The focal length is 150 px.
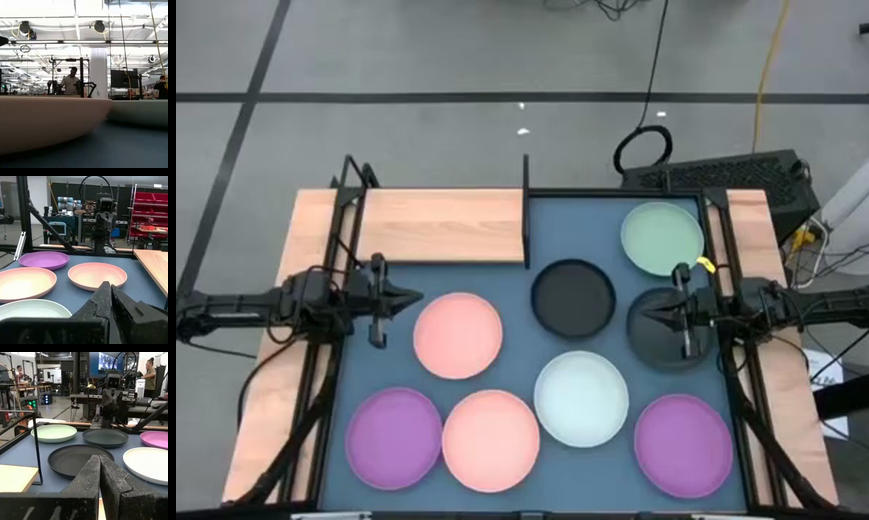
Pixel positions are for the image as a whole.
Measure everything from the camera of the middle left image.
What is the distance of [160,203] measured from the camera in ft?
11.205

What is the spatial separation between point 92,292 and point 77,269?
12.8 cm

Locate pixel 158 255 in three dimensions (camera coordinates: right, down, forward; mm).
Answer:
(324, -19, 631)

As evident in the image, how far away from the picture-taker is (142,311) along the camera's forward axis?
2.43 inches

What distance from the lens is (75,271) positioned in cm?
52.5

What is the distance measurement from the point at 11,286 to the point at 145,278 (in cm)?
43.8

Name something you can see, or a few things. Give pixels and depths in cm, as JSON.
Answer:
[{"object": "white plate", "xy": [26, 308], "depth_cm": 34.6}, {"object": "blue-grey mat", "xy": [139, 292], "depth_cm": 43.6}, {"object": "purple plate", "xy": [44, 260], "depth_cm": 65.8}]

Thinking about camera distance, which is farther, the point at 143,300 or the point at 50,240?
the point at 50,240

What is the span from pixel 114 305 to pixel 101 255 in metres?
0.655

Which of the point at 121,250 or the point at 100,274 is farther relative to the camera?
the point at 121,250

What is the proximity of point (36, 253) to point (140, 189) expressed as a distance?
381.3 cm

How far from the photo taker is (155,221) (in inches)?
138.48

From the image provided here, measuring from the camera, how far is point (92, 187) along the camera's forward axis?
11.053ft

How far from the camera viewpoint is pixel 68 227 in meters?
2.757

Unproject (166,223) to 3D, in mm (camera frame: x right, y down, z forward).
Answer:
(1995, -871, 3501)

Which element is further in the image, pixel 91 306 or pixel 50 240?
pixel 50 240

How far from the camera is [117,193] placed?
357.9cm

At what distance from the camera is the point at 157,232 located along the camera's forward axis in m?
2.713
